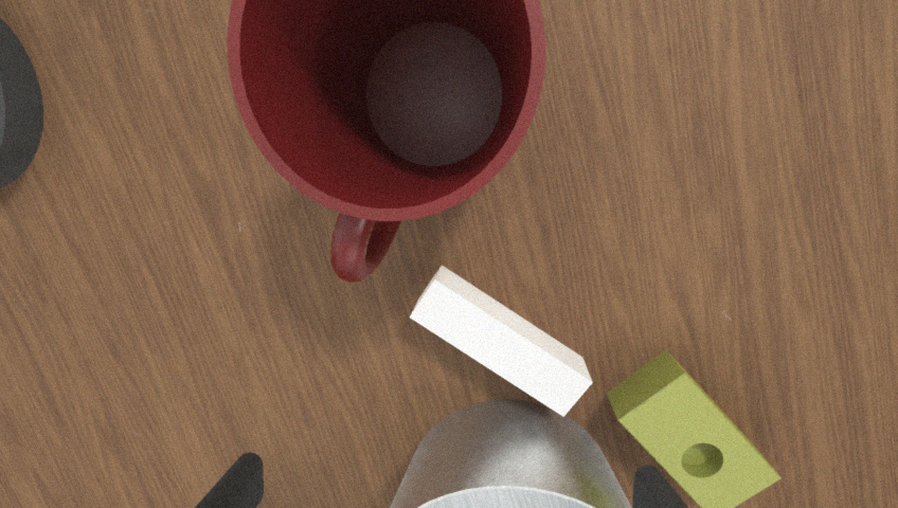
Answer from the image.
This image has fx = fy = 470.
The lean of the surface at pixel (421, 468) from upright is 6 degrees.
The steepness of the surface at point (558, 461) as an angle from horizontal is 85 degrees.
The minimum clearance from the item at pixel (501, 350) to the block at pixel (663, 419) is 0.8 in.
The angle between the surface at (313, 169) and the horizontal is 88 degrees.
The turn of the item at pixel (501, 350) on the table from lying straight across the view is 33 degrees.
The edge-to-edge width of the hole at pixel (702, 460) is 0.7 in.
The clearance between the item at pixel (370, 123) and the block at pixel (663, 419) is 4.6 in.
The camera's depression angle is 75 degrees.
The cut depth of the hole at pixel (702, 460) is 0.3 in.
